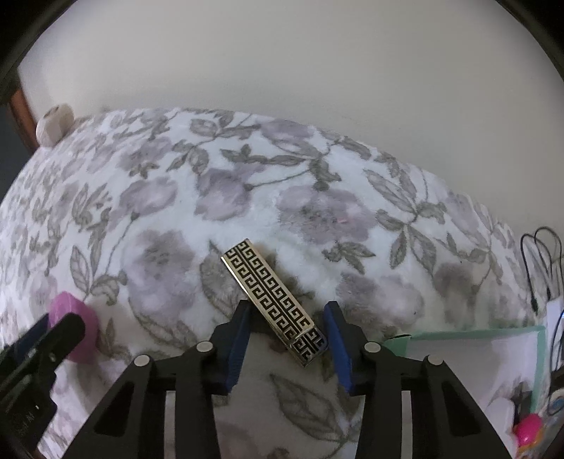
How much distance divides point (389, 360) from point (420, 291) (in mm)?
92

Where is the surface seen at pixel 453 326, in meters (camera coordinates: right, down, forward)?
(0.131, 0.060, 0.124)

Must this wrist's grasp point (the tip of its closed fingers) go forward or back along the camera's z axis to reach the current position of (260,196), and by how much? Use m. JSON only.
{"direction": "forward", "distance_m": 0.035}

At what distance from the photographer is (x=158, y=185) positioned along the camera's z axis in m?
0.17

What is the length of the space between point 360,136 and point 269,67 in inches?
5.53

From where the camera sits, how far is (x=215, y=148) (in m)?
0.19

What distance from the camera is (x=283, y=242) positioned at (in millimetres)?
147

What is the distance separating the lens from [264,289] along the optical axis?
12.4cm

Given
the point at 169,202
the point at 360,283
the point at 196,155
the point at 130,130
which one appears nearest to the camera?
the point at 360,283

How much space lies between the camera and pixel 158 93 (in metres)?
0.25

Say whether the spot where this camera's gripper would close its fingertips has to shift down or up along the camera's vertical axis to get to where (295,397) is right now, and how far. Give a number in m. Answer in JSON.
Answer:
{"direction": "down", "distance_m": 0.049}

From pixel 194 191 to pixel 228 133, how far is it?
0.09 meters

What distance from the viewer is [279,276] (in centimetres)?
13.6

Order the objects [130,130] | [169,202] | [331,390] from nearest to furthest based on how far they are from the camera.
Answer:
1. [331,390]
2. [169,202]
3. [130,130]

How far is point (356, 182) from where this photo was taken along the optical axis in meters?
0.18

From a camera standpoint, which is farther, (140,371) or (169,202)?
(169,202)

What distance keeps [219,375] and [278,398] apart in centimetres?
5.8

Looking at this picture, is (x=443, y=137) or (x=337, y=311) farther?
(x=443, y=137)

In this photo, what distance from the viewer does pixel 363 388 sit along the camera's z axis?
0.06 meters

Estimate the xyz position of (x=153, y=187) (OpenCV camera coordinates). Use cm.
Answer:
(-12.1, -5.6, 16.6)

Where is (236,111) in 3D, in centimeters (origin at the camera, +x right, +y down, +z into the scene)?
(-6.4, -17.9, 23.6)

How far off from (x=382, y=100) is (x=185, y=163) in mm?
223

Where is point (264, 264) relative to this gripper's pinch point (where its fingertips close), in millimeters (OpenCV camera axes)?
(-14, -27, 0)

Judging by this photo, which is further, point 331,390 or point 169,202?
point 169,202

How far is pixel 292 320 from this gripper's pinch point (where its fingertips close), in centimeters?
1.2

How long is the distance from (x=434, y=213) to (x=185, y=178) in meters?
0.23

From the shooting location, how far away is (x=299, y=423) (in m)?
0.10
